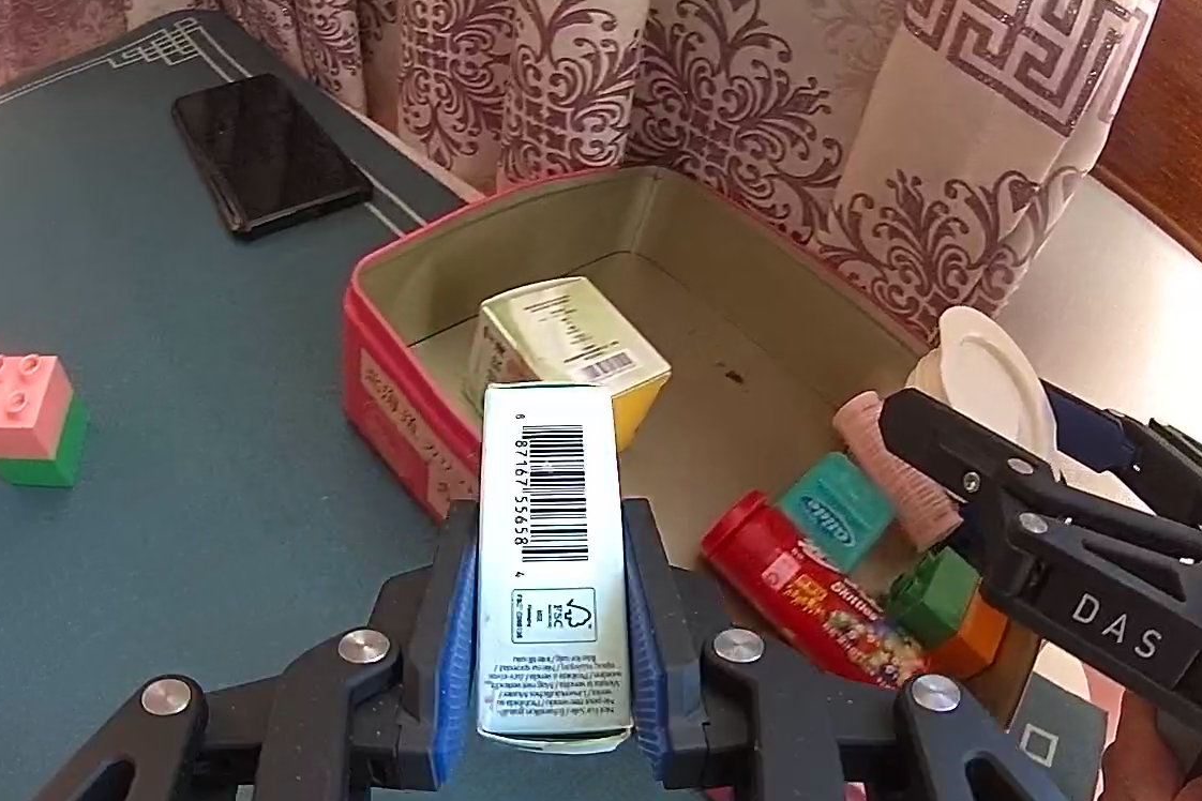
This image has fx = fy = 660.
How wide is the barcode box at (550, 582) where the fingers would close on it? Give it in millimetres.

23 millimetres

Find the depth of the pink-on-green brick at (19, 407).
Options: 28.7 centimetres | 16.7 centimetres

16.7 centimetres

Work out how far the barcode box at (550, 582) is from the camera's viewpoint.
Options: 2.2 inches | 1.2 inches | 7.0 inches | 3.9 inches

3.9 inches

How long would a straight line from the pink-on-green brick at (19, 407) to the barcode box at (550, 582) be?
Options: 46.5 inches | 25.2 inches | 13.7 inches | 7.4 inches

7.4 inches

